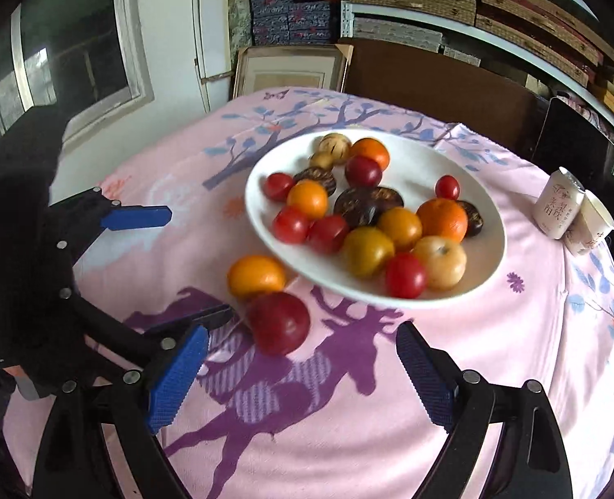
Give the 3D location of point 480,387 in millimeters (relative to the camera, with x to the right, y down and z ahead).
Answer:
(59, 46, 60)

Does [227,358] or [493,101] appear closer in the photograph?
[227,358]

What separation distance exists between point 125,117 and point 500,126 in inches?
63.09

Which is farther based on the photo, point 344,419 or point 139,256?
point 139,256

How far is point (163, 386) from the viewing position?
0.216 feet

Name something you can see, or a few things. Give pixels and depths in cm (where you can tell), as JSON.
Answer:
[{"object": "dark red tomato", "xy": [279, 323], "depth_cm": 13.9}, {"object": "pale striped fruit", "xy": [334, 146], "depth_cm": 26.8}, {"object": "paper cup", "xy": [591, 222]}, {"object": "drink can", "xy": [558, 204]}, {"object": "yellow-green tomato", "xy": [368, 251], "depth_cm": 16.3}, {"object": "tangerine", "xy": [370, 152], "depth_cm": 24.8}]

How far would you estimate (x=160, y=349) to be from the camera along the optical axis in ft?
0.291

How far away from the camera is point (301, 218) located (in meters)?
0.187

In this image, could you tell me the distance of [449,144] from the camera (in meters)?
0.352

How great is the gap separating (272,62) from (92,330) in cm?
133.7

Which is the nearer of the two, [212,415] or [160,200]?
[212,415]

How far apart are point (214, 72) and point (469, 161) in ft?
4.401

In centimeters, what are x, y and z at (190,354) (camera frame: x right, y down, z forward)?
(-4.9, 4.4, 9.2)

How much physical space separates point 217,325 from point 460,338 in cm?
17.0

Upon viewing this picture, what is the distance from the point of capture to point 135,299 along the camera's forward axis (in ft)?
0.588

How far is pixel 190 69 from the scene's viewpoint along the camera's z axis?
941 millimetres

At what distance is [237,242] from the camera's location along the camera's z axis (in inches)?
8.61

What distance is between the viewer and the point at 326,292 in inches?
7.32
